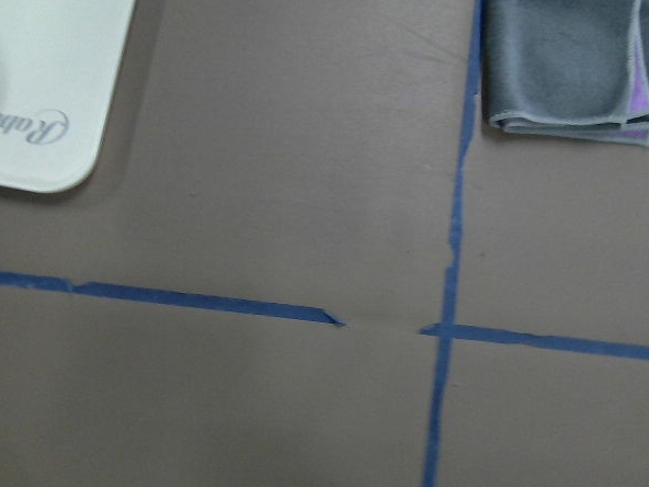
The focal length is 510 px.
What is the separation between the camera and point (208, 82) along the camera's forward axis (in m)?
0.381

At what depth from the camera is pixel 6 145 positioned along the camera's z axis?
0.366 metres

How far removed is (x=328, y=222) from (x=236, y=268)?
0.245 ft

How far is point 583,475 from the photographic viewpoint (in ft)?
1.168

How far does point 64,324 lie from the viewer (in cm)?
35.6

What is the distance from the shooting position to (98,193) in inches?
14.50

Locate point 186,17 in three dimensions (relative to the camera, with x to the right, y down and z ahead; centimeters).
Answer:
(-10.4, -17.2, 38.7)

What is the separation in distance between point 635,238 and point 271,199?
274 mm

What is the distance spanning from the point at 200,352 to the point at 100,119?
184mm

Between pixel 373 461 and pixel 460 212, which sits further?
pixel 460 212

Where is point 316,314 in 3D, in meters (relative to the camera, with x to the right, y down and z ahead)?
(-0.006, 0.051, 0.363)

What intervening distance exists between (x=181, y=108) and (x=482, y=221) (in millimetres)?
239

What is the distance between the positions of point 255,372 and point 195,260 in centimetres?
9.1

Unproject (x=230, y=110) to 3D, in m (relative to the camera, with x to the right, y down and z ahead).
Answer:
(-0.070, -0.099, 0.379)

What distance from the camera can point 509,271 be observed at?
0.372 metres

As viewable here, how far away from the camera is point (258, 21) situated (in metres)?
0.389

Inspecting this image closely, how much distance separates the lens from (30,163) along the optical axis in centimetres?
36.5

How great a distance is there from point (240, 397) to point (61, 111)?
0.244m

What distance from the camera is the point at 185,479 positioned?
13.66 inches

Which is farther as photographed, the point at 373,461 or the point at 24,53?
the point at 24,53
